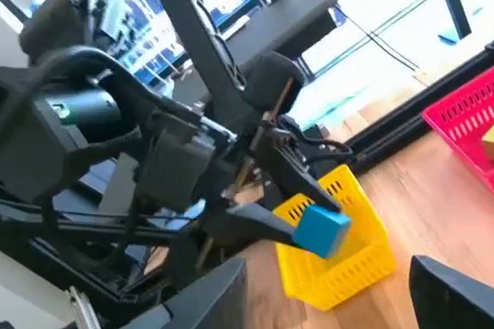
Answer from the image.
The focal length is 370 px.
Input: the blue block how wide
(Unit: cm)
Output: 3.4cm.
